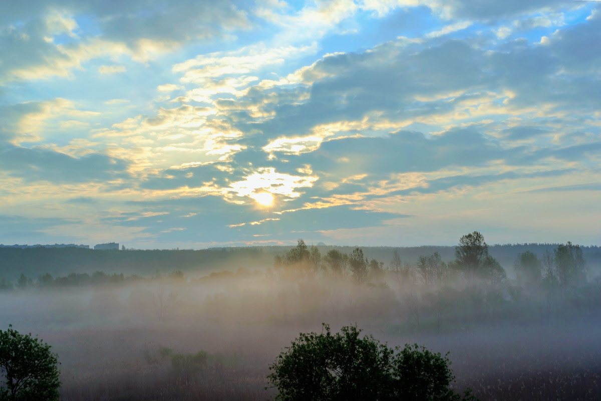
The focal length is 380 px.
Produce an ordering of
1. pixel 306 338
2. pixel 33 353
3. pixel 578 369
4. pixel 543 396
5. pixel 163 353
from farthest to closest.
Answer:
pixel 163 353 → pixel 578 369 → pixel 543 396 → pixel 33 353 → pixel 306 338

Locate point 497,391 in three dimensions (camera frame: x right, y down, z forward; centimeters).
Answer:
(2683, 2601, 5188)

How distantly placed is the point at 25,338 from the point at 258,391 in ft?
104

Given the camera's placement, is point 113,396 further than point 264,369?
No

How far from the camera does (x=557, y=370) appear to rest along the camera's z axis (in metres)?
62.1

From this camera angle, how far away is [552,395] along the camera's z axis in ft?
165

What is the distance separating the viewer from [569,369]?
207 feet

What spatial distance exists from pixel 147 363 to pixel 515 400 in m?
60.3

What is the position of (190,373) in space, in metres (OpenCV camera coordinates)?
(-18.02, 28.24, 62.03)

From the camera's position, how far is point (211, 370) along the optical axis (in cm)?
6419

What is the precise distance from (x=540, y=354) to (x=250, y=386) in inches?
2336

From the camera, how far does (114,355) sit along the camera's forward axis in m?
79.4

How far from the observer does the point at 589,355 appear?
7356 centimetres

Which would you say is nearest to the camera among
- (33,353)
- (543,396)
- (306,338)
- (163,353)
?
(306,338)

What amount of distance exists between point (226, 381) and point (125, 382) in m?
14.9

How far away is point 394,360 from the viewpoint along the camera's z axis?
77.7 ft

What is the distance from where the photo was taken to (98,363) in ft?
235

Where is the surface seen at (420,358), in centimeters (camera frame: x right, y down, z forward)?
(702, 918, 2216)

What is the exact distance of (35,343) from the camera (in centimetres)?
3067

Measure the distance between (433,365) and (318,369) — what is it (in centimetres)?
673

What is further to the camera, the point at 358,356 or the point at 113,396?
the point at 113,396

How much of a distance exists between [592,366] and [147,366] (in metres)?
75.6

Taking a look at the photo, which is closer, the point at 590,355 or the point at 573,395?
the point at 573,395
